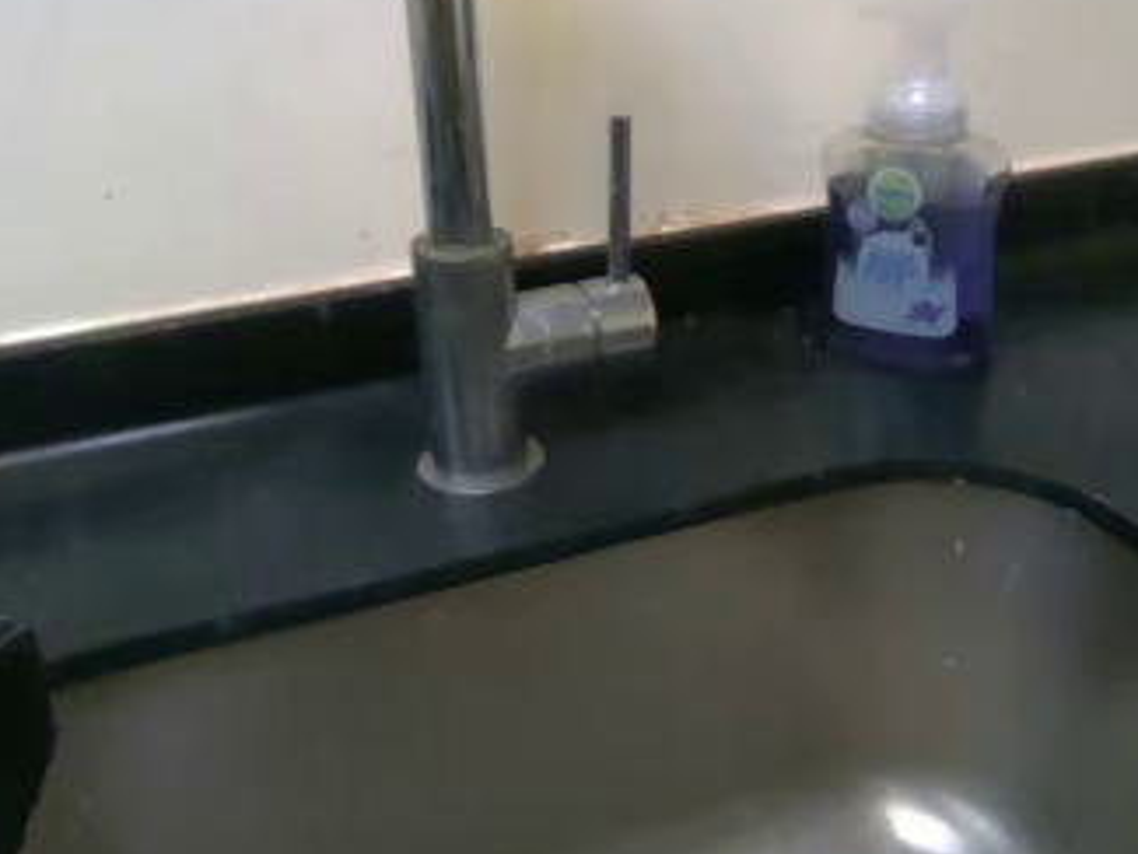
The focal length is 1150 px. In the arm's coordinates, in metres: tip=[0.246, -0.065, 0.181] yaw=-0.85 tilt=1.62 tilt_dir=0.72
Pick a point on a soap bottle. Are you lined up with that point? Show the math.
Soap bottle: pixel (912, 169)
Where the gripper would land if it went straight down: below the picture
Gap right in the picture ≈ 0.114 m
Gap up in the picture ≈ 0.389 m
Picture right, in the arm's axes = (cos(yaw), sin(yaw)) = (cos(-0.85), sin(-0.85)) = (0.660, -0.751)
Picture up, in the arm's axes = (-sin(yaw), cos(yaw)) = (0.751, 0.660)
Move = gap right × picture right + gap up × picture up = 0.114 × (0.660, -0.751) + 0.389 × (0.751, 0.660) = (0.367, 0.171) m
New position = tip + move = (0.246, -0.065) + (0.367, 0.171) = (0.613, 0.106) m
Distance to move = √(0.367² + 0.171²) = 0.405 m
Lined up (within 0.02 m)? 0.405 ≥ 0.02, so no
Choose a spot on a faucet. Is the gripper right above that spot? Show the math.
Faucet: pixel (502, 334)
Where the gripper would land if it went straight down: below the picture
Gap right in the picture ≈ -0.052 m
Gap up in the picture ≈ 0.288 m
Picture right, in the arm's axes = (cos(yaw), sin(yaw)) = (cos(-0.85), sin(-0.85)) = (0.660, -0.751)
Picture up, in the arm's axes = (-sin(yaw), cos(yaw)) = (0.751, 0.660)
Move = gap right × picture right + gap up × picture up = -0.052 × (0.660, -0.751) + 0.288 × (0.751, 0.660) = (0.182, 0.229) m
New position = tip + move = (0.246, -0.065) + (0.182, 0.229) = (0.428, 0.164) m
Distance to move = √(0.182² + 0.229²) = 0.293 m
Lined up (within 0.02 m)? 0.293 ≥ 0.02, so no
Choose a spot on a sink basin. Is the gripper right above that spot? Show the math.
Sink basin: pixel (796, 715)
Where the gripper would land if it went straight down: below the picture
Gap right in the picture ≈ 0.045 m
Gap up in the picture ≈ 0.267 m
Picture right, in the arm's axes = (cos(yaw), sin(yaw)) = (cos(-0.85), sin(-0.85)) = (0.660, -0.751)
Picture up, in the arm's axes = (-sin(yaw), cos(yaw)) = (0.751, 0.660)
Move = gap right × picture right + gap up × picture up = 0.045 × (0.660, -0.751) + 0.267 × (0.751, 0.660) = (0.230, 0.142) m
New position = tip + move = (0.246, -0.065) + (0.230, 0.142) = (0.476, 0.077) m
Distance to move = √(0.230² + 0.142²) = 0.270 m
Lined up (within 0.02 m)? 0.270 ≥ 0.02, so no
